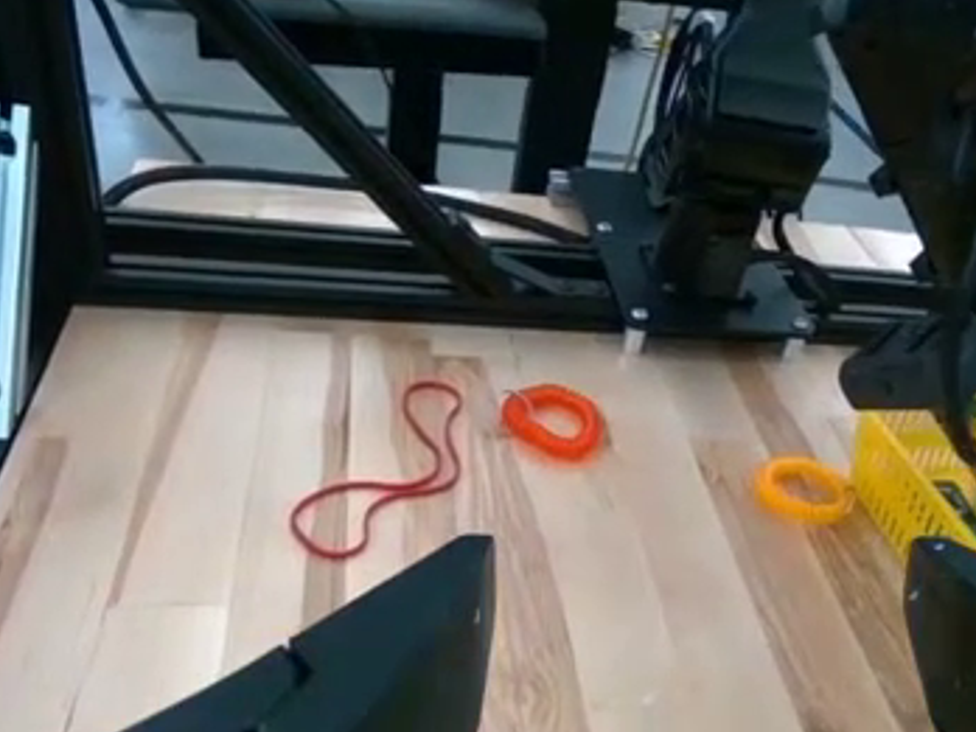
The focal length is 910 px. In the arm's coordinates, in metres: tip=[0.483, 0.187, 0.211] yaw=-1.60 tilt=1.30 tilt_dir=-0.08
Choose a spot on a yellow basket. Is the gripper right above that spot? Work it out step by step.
Yellow basket: pixel (910, 469)
Spot straight below the gripper: below the image
Offset right in the image ≈ 0.156 m
Offset up in the image ≈ 0.250 m
Image right, in the arm's axes = (cos(yaw), sin(yaw)) = (cos(-1.60), sin(-1.60)) = (-0.029, -1.000)
Image up, in the arm's axes = (-sin(yaw), cos(yaw)) = (1.000, -0.029)
Move = offset right × image right + offset up × image up = 0.156 × (-0.029, -1.000) + 0.250 × (1.000, -0.029) = (0.245, -0.163) m
New position = tip + move = (0.483, 0.187) + (0.245, -0.163) = (0.728, 0.024) m
Length of the move = √(0.245² + (-0.163)²) = 0.294 m
Lined up (within 0.02 m)? 0.294 ≥ 0.02, so no
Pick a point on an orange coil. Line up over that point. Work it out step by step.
Orange coil: pixel (548, 396)
Spot straight below the gripper: below the image
Offset right in the image ≈ -0.013 m
Offset up in the image ≈ 0.326 m
Image right, in the arm's axes = (cos(yaw), sin(yaw)) = (cos(-1.60), sin(-1.60)) = (-0.029, -1.000)
Image up, in the arm's axes = (-sin(yaw), cos(yaw)) = (1.000, -0.029)
Move = offset right × image right + offset up × image up = -0.013 × (-0.029, -1.000) + 0.326 × (1.000, -0.029) = (0.326, 0.004) m
New position = tip + move = (0.483, 0.187) + (0.326, 0.004) = (0.809, 0.191) m
Length of the move = √(0.326² + 0.004²) = 0.326 m
Lined up to begin with (within 0.02 m)? 0.326 ≥ 0.02, so no
